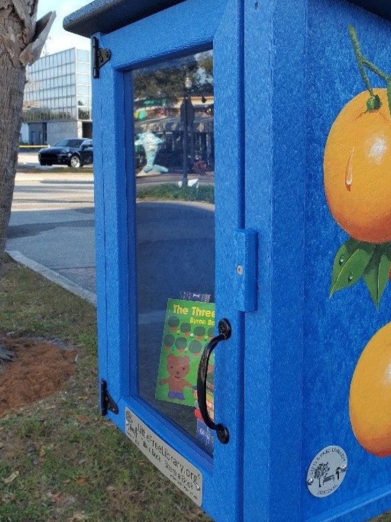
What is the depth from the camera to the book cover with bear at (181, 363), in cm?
181.5
